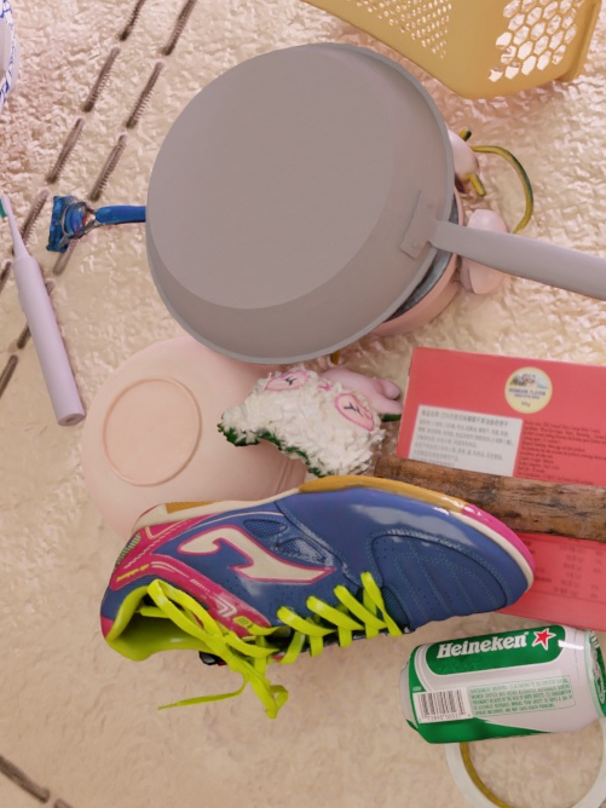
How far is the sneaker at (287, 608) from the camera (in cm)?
58.1
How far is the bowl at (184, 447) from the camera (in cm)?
68.5
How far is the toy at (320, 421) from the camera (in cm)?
64.2
